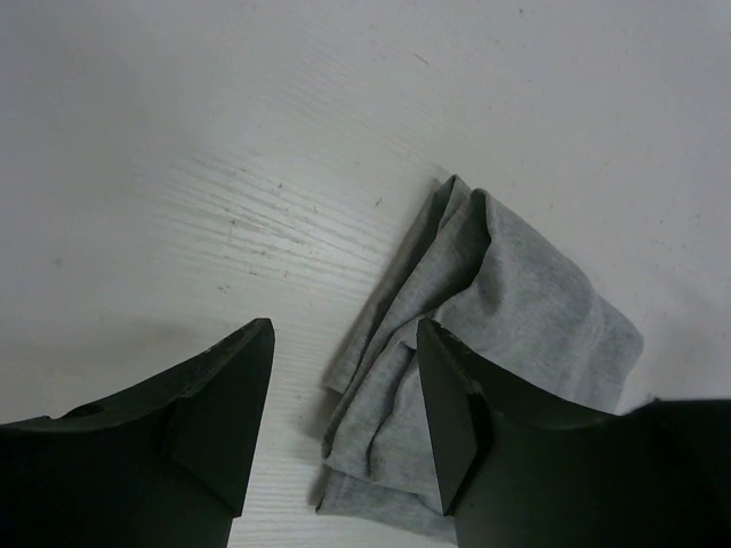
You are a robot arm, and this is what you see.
the spot at pixel x=298, y=422 observed depth ... 218 millimetres
sensor-to-spot at pixel x=653, y=238 distance ... 394 millimetres
the spot at pixel x=296, y=115 depth (from camera) ... 211 millimetres
the spot at pixel x=239, y=86 to the spot at pixel x=244, y=171 straight line ... 38 millimetres
camera depth of the spot at pixel x=244, y=171 ... 199 millimetres
